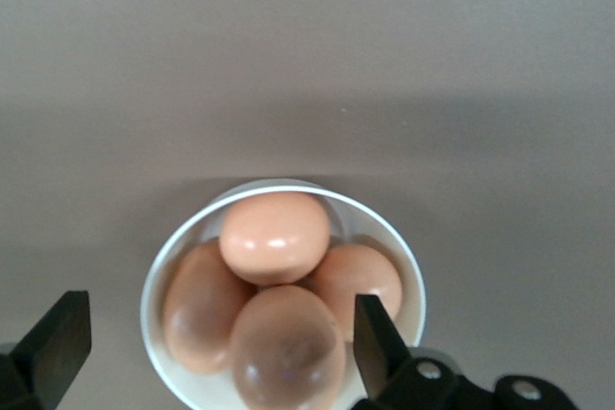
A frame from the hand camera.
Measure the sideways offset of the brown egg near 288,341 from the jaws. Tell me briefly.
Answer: Best guess: 0.023 m to the right.
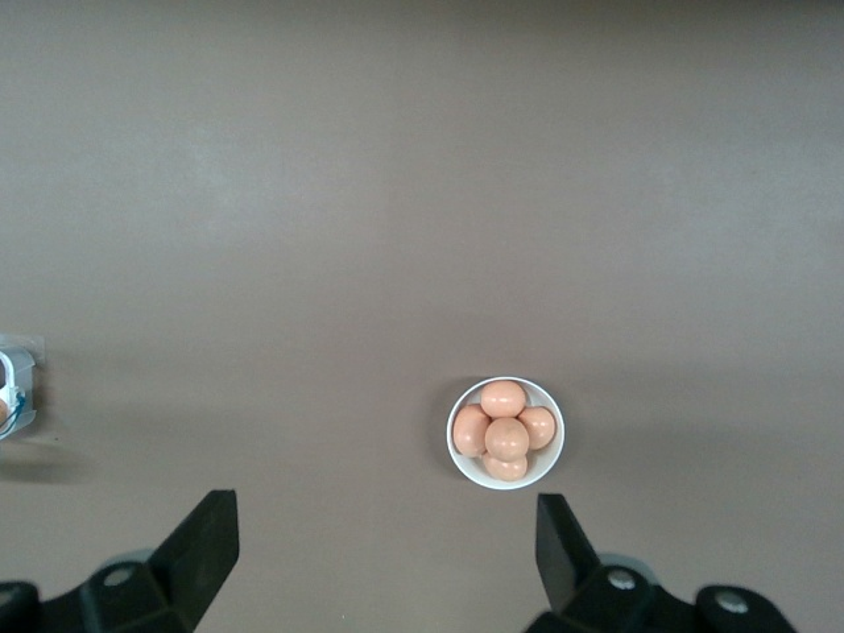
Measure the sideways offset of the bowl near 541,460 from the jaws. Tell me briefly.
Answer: Best guess: 0.132 m to the right.
